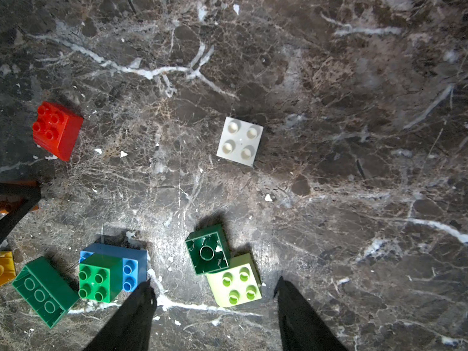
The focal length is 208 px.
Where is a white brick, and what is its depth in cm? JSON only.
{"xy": [239, 140], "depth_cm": 17.1}
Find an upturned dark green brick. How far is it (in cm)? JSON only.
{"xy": [208, 249], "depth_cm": 19.0}
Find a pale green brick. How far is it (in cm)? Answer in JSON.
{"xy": [234, 282], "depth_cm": 18.5}
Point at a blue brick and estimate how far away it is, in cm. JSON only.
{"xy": [132, 263], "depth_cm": 20.2}
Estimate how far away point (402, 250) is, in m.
0.176
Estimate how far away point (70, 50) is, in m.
0.212
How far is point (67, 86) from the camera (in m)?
0.217
